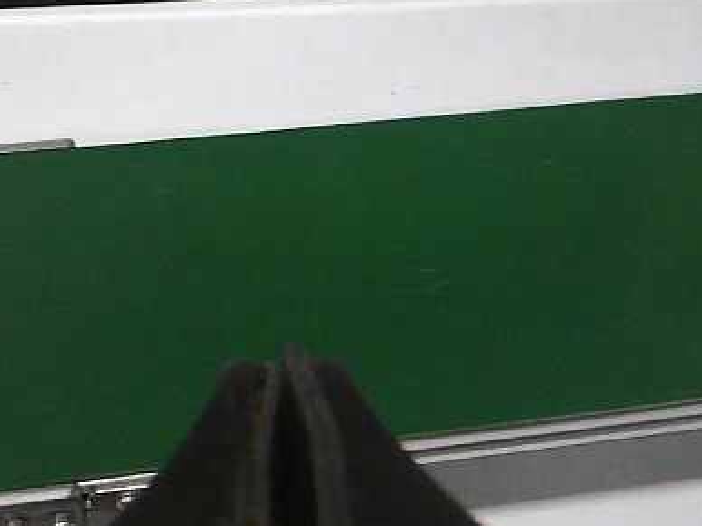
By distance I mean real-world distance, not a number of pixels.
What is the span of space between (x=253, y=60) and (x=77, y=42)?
105mm

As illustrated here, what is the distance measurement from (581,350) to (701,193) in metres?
0.101

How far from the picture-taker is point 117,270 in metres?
0.338

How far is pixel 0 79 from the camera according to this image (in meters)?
0.485

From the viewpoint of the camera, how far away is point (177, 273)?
1.117ft

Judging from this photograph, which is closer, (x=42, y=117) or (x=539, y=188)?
(x=539, y=188)

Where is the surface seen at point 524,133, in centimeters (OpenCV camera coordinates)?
(7.7, -5.7, 40.1)

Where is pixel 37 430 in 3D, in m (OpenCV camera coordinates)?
(-0.105, 0.056, 0.297)

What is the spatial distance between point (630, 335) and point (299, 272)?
0.125 m

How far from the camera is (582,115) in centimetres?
41.1

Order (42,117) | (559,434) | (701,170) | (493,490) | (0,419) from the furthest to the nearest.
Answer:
(42,117) > (701,170) > (493,490) > (559,434) > (0,419)

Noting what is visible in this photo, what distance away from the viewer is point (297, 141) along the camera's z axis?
0.386m

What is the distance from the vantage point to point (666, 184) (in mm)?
390

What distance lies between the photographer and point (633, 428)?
1.087 feet

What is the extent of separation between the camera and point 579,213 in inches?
14.81

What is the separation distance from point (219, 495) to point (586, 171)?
0.334 metres

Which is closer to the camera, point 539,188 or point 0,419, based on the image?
point 0,419

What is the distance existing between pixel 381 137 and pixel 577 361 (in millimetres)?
127

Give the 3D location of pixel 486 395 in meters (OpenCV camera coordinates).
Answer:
(0.047, 0.046, 0.322)

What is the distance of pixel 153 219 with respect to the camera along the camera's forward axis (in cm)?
35.4

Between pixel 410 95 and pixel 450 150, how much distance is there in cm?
12.6

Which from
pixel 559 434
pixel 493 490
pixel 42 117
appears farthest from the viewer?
pixel 42 117

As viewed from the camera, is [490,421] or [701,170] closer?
[490,421]
